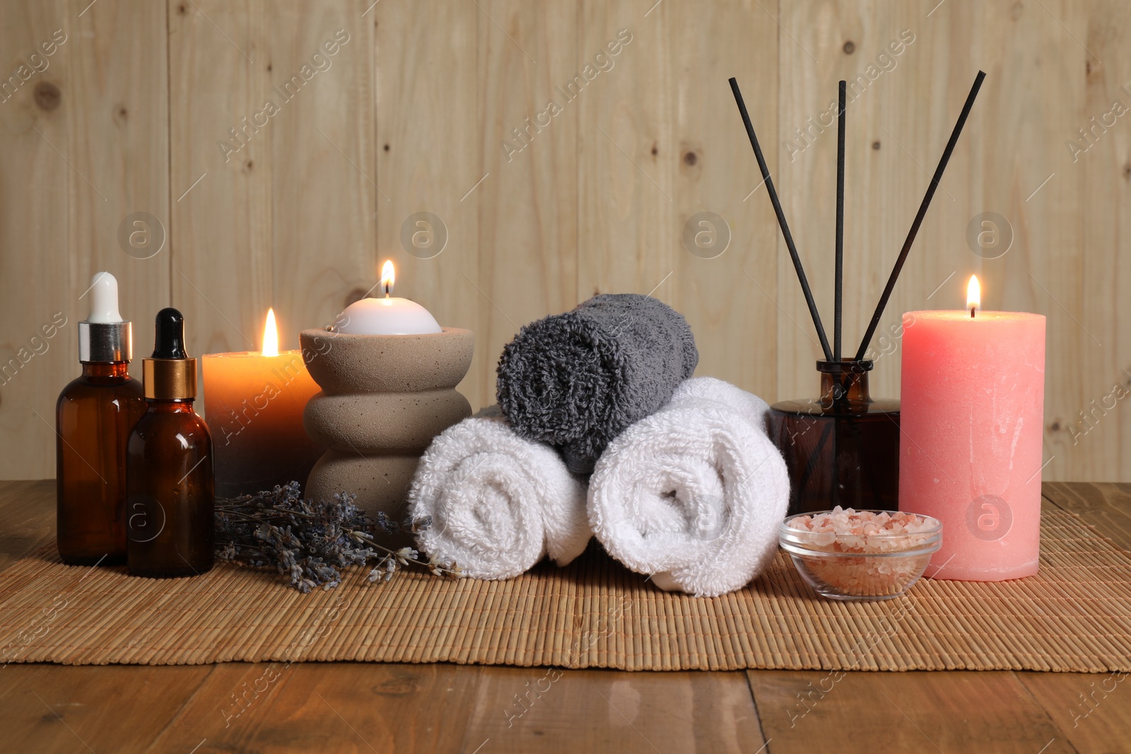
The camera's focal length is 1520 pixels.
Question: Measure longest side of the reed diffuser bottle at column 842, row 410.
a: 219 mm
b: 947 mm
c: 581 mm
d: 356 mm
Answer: a

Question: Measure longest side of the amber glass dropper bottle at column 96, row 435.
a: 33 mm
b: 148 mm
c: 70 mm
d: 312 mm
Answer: b

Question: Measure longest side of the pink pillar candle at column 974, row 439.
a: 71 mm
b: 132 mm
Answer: b

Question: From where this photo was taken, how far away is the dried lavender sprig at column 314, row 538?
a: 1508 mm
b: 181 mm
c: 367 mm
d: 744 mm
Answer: d

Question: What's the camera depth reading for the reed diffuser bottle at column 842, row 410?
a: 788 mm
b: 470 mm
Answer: a

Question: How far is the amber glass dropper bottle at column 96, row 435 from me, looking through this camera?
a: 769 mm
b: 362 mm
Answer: a

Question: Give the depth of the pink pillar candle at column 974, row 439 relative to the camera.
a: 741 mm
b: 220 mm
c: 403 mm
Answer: a

